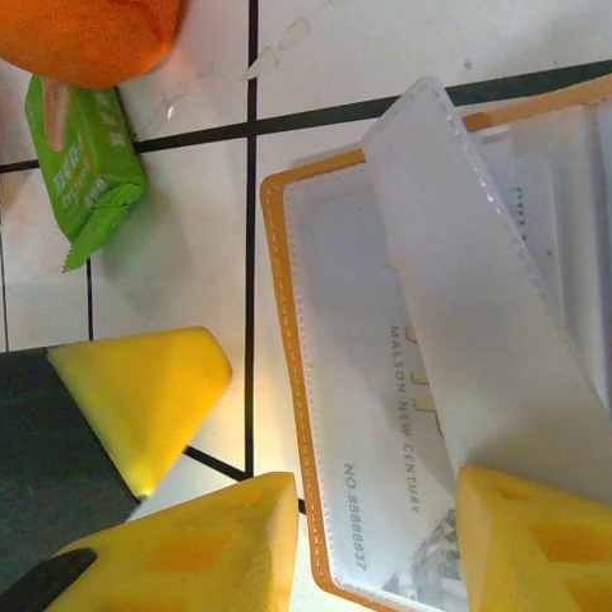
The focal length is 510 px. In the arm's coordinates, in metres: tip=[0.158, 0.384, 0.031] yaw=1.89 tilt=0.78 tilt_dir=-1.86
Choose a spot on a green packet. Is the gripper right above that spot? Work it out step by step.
Green packet: at (93, 175)
Spot straight below the gripper: (413, 476)
Error right in the image ≈ -0.110 m
Error up in the image ≈ 0.076 m
Image right, in the arm's axes = (cos(yaw), sin(yaw)) = (cos(1.89), sin(1.89)) = (-0.314, 0.949)
Image up, in the arm's axes = (-sin(yaw), cos(yaw)) = (-0.949, -0.314)
Move = error right * image right + error up * image up = -0.110 * (-0.314, 0.949) + 0.076 * (-0.949, -0.314) = (-0.038, -0.128) m
New position = tip + move = (0.158, 0.384) + (-0.038, -0.128) = (0.120, 0.256) m
Distance to move = sqrt((-0.038)^2 + (-0.128)^2) = 0.134 m
Lined up (within 0.02 m)? 0.134 >= 0.02, so no
